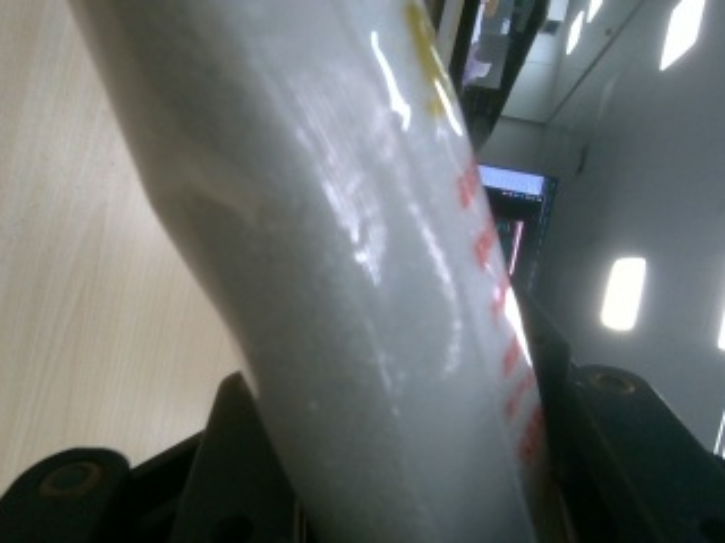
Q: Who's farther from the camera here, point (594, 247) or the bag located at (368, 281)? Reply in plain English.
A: Point (594, 247) is farther.
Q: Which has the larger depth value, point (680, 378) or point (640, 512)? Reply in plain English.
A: That would be point (680, 378).
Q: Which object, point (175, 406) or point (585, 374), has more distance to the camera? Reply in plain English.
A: Point (175, 406), by depth.
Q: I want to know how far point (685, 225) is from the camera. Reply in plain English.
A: Looks like 3.00 metres.
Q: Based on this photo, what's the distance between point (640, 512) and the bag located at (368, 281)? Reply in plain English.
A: The distance is about 0.04 metres.
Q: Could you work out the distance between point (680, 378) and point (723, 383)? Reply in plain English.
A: About 0.25 metres apart.
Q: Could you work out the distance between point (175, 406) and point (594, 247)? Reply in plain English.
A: Roughly 3.82 metres.
